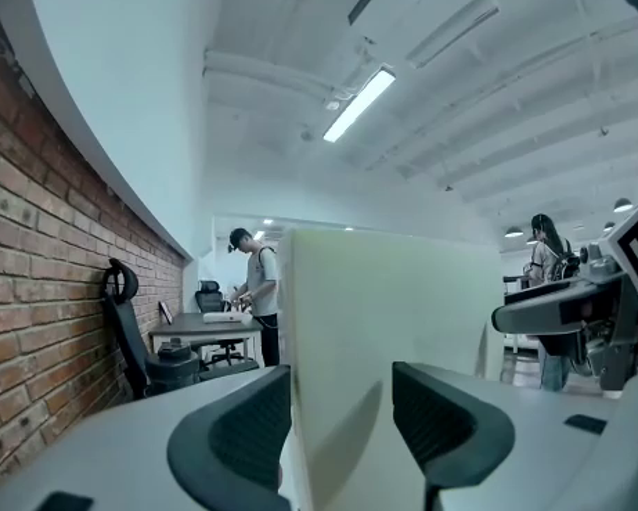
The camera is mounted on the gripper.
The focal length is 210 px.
- Which is farther away in this picture, the spot at [249, 364] or the spot at [199, 193]?
- the spot at [199, 193]
- Need depth of the spot at [476, 151] from the camera. Use m.
- around 3.40 metres
- Measure the straight-line distance from the spot at [229, 93] to the spot at [476, 151]. Use m.
- around 4.46 metres
- please estimate depth for the spot at [336, 186]
Use m.
- around 3.83 metres
- I'd like the distance from the camera to the spot at [357, 90]. Use m.
- around 1.70 metres
- depth from camera for the spot at [474, 92]
Use m.
- around 1.97 metres
- Would you say the spot at [229, 93] sits under 1 metre away from the camera? Write 1 for yes and 0 for no.
- 0
